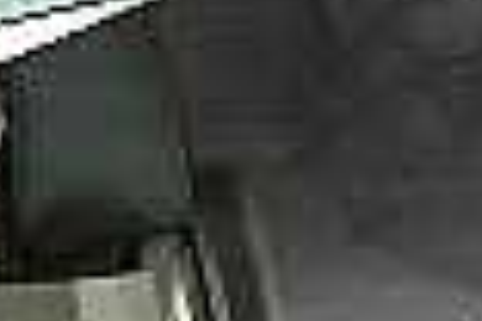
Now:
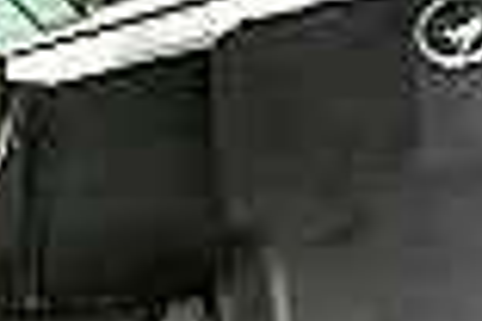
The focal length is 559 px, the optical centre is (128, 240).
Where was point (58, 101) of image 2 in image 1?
[15, 72]
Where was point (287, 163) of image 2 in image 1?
[243, 91]
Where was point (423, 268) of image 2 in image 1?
[386, 171]
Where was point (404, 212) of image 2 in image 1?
[362, 120]
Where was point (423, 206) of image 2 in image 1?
[379, 111]
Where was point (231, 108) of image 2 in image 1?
[182, 45]
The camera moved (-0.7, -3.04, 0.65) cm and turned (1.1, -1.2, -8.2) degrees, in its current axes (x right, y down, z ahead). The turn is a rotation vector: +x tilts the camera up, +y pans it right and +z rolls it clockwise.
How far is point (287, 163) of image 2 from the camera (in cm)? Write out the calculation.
Same point in image 1: (243, 91)
Lens distortion: small
Corrected for the turn = (243, 91) rotated by (-1.1, 1.2, 8.2) degrees = (274, 120)
Disparity in y = 120 − 163 = -43 px
Pixels from centre = 120 − 240 = -120 px
Depth = (focal length × move down − pixels from centre × move ahead) ÷ disparity = (559 × (-3.04) − (-120) × 0.65) ÷ (-43) = (-1699.36 − (-78)) ÷ (-43) = -1621.36 ÷ (-43) = 37.7 cm
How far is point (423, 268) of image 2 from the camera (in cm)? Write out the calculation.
Same point in image 1: (386, 171)
Lens distortion: small
Corrected for the turn = (386, 171) rotated by (-1.1, 1.2, 8.2) degrees = (406, 220)
Disparity in y = 220 − 268 = -48 px
Pixels from centre = 220 − 240 = -20 px
Depth = (focal length × move down − pixels from centre × move ahead) ÷ disparity = (559 × (-3.04) − (-20) × 0.65) ÷ (-48) = (-1699.36 − (-13)) ÷ (-48) = -1686.36 ÷ (-48) = 35.1 cm
